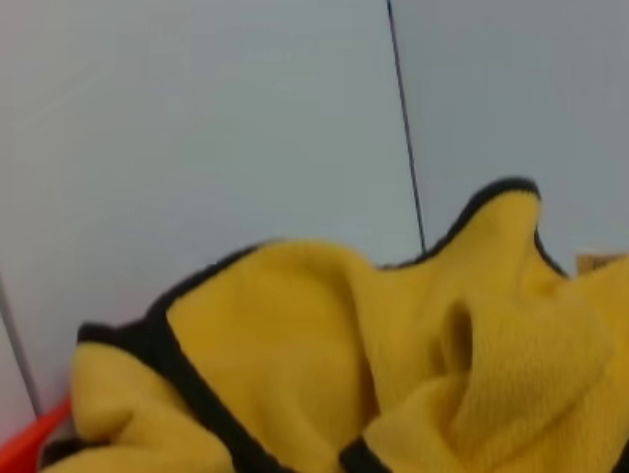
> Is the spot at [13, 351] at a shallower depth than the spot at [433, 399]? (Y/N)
N.
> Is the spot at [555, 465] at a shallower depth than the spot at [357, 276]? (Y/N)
Y.
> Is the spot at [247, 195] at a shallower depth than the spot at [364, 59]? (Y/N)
Y.
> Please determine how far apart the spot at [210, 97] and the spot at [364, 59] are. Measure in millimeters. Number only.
176
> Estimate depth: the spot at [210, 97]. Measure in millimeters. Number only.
467
